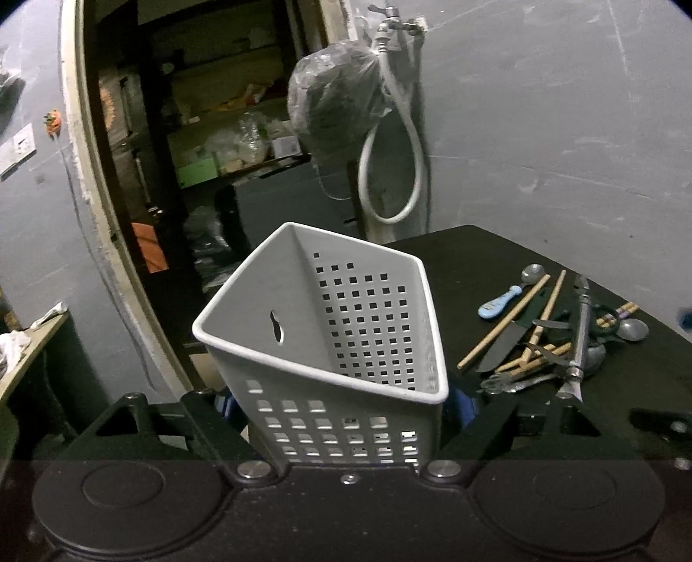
Input: Please compare the point at (614,262) and the point at (586,112) and say which is nearer to the camera.
A: the point at (586,112)
B: the point at (614,262)
Output: A
Input: Please compare the point at (83,345) and the point at (603,182) and say which is nearer to the camera.
A: the point at (83,345)
B: the point at (603,182)
Output: B
Input: Please compare the point at (625,278) and the point at (312,277) and say which is nearer to the camera.
A: the point at (625,278)
B: the point at (312,277)
Output: B
Input: How far apart are the point at (83,345) and the point at (312,277) in real space, point to point?
A: 45.7 cm
B: 98.6 cm
C: 9.8 cm
D: 21.2 cm
Output: B
Input: depth from camera for the point at (537,56)
A: 32.2 cm
B: 111.0 cm
C: 59.8 cm
Output: A
Input: The point at (625,278) is how far from the point at (603,182)?
A: 111.8 cm
B: 27.6 cm
C: 13.7 cm
D: 55.6 cm
Output: C
